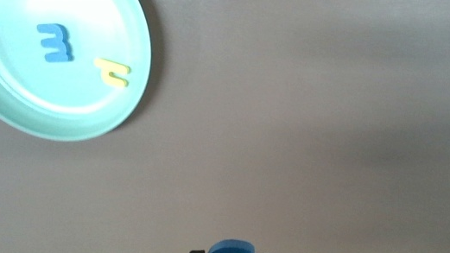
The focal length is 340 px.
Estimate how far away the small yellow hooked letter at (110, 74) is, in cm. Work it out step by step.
Physical size ≈ 2.3 cm
Opposite edges: (108, 84), (114, 62)
Size in the image = sqrt((114 - 108)^2 + (84 - 62)^2) = 23 px
Distance from the camera = focal length * physical size / size in the image = 340 * 2.3 / 23 = 34.0 cm
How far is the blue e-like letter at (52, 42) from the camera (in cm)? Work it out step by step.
Physical size ≈ 2.6 cm
Opposite edges: (42, 45), (67, 40)
Size in the image = sqrt((67 - 42)^2 + (45 - 40)^2) = 25 px
Distance from the camera = focal length * physical size / size in the image = 340 * 2.6 / 25 = 35.4 cm
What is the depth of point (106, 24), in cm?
32.6
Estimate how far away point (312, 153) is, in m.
0.39
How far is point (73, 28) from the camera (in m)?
0.33
